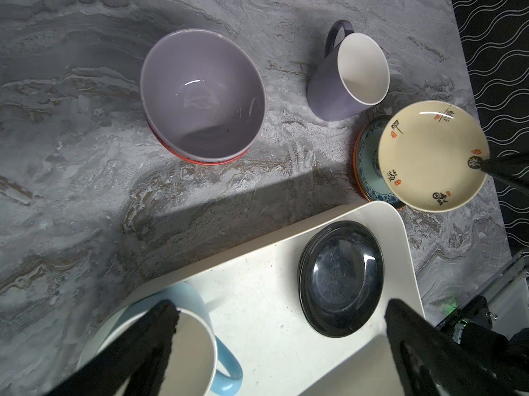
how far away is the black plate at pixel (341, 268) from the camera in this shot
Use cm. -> 32.8 cm
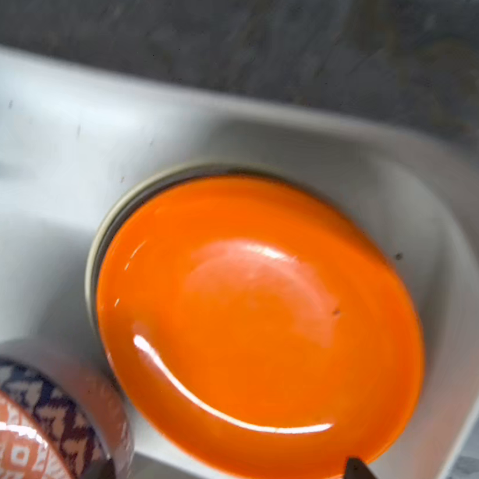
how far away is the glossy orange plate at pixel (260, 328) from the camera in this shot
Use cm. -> 18.8 cm
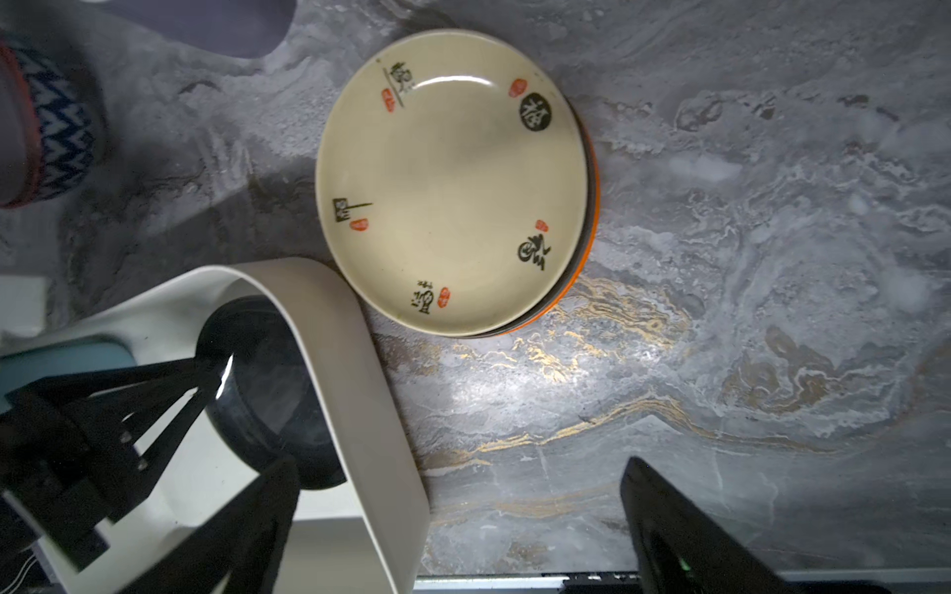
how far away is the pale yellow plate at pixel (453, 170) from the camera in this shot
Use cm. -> 19.8 cm
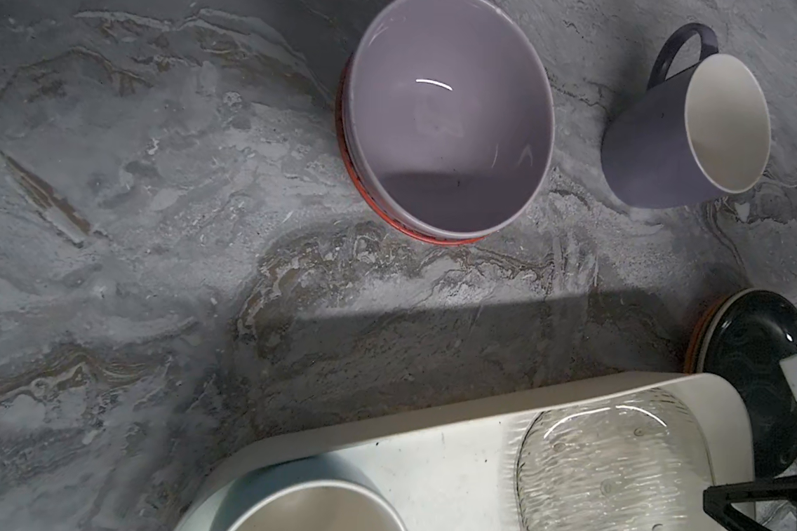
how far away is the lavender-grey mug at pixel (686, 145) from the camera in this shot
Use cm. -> 30.3 cm
